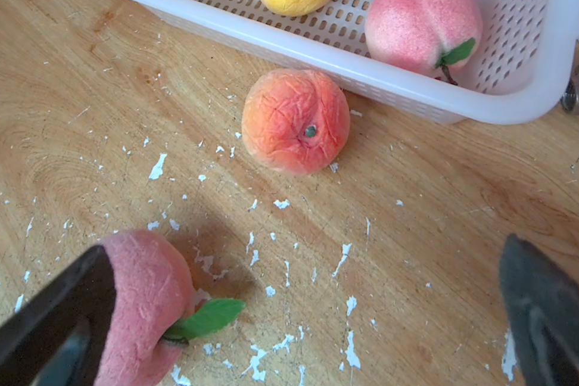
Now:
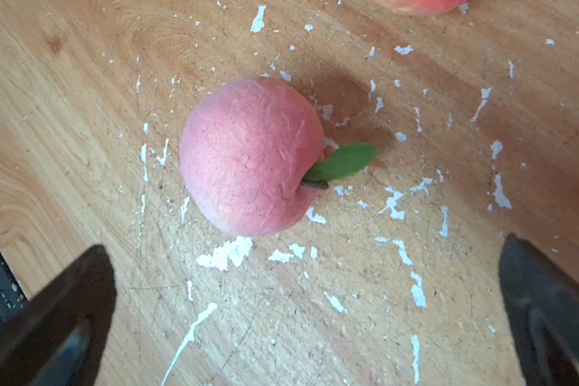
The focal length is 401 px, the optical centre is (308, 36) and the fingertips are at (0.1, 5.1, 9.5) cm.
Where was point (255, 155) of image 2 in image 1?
[115, 313]
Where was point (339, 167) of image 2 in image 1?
[204, 323]
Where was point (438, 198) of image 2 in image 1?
[297, 356]
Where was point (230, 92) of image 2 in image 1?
[108, 245]
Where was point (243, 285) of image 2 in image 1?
out of view
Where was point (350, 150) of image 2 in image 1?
[217, 305]
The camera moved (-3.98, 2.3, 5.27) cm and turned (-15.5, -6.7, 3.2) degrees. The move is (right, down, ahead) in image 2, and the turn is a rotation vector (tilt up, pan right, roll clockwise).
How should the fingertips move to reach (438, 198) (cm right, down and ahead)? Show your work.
Match in image 1: (297, 356)
Lens distortion: small
Without the rotation = (297, 356) rotated by (15.5, 6.7, -3.2) degrees = (355, 207)
Parallax in x = 355 - 438 = -83 px
Pixels from centre = 355 - 308 = 47 px
Depth = (focal length · move right - pixels from centre · move ahead) / parallax = (401 · (-3.98) - 47 · 5.27) / (-83) = (-1595.98 - 247.69) / (-83) = -1843.67 / (-83) = 22.2 cm
Right of the camera ≈ 7.3 cm
Down from the camera ≈ 8.4 cm
Offset = (right, down, depth) - fingertips = (7.3, 8.4, 22.2) - (0.1, 5.1, 9.5) = (7.2, 3.3, 12.7) cm
Would closing now pinch that exact spot? no
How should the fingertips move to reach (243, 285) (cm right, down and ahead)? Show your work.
Match in image 1: out of view, so can't triangulate
Estimated depth ≈ 23.1 cm
Right of the camera ≈ -3.7 cm
Down from the camera ≈ 13.4 cm
Offset = (right, down, depth) - fingertips = (-3.7, 13.4, 23.1) - (0.1, 5.1, 9.5) = (-3.8, 8.3, 13.6) cm
Would closing now pinch that exact spot? no
